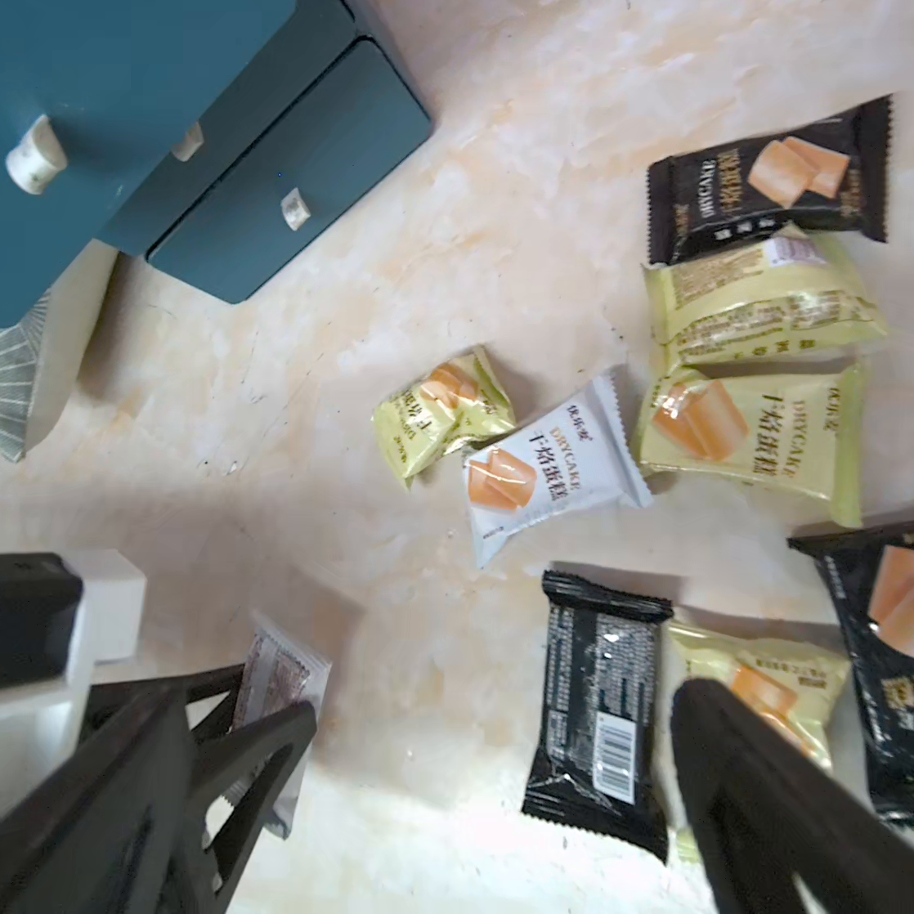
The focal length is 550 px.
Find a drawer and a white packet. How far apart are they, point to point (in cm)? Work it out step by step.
Drawer: at (356, 125), depth: about 31.8 cm
White packet: at (562, 466), depth: about 23.9 cm
Difference in the image plane: about 20.3 cm
Depth difference = 31.8 - 23.9 = 7.9 cm
Straight-line distance = sqrt(difference in the image plane^2 + depth difference^2) = sqrt(20.3^2 + 7.9^2) = 21.8 cm
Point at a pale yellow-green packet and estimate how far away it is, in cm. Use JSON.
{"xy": [770, 432], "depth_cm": 20.3}
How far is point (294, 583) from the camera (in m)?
0.323
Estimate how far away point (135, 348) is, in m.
0.467
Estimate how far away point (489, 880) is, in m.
0.233
